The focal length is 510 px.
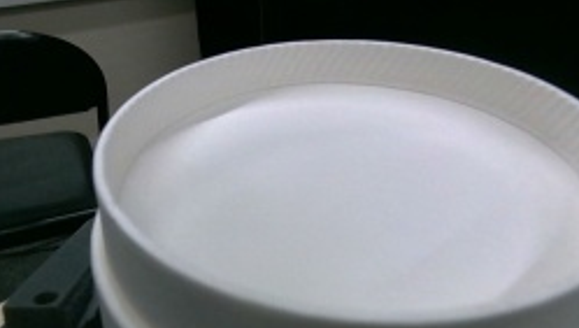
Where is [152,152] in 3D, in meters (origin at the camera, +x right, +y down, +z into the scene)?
(-0.024, -0.002, 0.088)

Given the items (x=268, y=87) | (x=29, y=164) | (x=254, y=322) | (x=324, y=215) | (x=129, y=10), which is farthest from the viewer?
(x=129, y=10)

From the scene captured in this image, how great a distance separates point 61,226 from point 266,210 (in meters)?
0.99

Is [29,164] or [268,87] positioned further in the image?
[29,164]

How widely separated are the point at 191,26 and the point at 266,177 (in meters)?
1.72

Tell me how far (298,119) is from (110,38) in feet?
5.09

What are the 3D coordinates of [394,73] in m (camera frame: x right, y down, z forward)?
(0.024, -0.021, 0.119)

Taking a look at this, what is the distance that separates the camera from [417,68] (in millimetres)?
115

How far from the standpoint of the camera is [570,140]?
0.09 meters

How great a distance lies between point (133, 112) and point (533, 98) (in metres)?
0.07

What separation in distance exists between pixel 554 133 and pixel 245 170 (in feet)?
0.18

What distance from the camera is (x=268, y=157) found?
0.301 feet

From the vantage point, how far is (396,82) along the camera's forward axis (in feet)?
0.39

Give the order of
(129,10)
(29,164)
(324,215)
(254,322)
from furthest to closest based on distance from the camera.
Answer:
(129,10) → (29,164) → (324,215) → (254,322)

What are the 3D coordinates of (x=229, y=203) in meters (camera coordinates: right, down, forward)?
(-0.010, 0.007, 0.083)

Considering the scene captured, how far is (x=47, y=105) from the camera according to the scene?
0.86 metres

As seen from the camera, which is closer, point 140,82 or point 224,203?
point 224,203

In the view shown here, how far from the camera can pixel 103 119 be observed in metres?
0.95

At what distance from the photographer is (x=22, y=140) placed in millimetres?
1171

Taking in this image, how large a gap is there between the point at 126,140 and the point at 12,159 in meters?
1.16

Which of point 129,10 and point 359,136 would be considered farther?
point 129,10

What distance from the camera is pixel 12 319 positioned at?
6.5 centimetres

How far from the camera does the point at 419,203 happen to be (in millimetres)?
83
